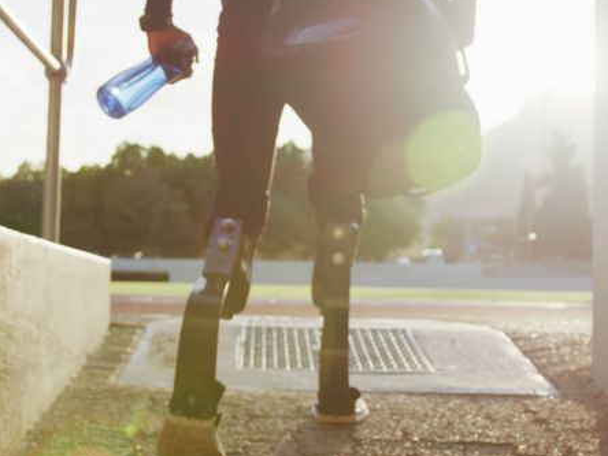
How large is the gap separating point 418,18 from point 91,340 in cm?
198

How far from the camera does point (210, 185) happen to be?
41.7 m

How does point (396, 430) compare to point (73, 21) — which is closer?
point (396, 430)

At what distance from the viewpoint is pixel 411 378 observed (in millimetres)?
3604

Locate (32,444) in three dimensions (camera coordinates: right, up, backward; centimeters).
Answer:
(-68, -54, -263)

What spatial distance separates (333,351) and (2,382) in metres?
0.94

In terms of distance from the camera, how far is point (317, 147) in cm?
283

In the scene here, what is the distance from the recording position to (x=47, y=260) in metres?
2.99

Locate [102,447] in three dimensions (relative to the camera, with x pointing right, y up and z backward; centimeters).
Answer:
(-51, -55, -265)

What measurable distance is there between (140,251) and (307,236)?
21.6 ft

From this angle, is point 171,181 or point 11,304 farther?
point 171,181

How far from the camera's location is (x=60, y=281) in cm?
323

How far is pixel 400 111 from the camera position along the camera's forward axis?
8.10 ft

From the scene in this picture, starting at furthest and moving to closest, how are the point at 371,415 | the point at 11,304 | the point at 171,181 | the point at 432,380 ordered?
1. the point at 171,181
2. the point at 432,380
3. the point at 371,415
4. the point at 11,304

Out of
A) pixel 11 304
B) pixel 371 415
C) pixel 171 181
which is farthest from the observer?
pixel 171 181

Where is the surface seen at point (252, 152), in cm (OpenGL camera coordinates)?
(-13, 19, -262)

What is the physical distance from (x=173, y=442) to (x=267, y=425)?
1.86ft

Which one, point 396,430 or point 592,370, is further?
point 592,370

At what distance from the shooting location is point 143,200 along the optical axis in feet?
133

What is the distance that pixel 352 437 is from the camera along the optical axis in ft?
9.12

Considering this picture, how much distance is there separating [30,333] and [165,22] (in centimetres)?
87

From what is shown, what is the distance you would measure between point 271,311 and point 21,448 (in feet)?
15.8

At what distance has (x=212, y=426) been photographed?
2.37m
